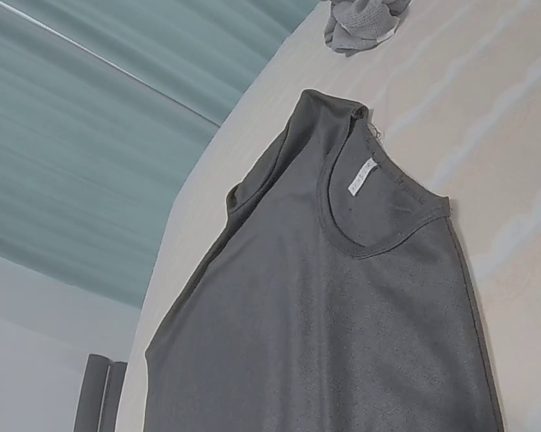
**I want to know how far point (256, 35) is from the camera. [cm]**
Estimated at 156.4 centimetres.

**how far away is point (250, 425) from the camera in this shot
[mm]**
Point (250, 425) sits about 246 millimetres away.

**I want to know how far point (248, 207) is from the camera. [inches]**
Maybe 18.0 inches.

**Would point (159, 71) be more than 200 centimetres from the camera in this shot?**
No.

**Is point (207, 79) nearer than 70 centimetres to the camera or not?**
No.

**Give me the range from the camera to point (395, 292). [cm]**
17.3 centimetres, roughly.

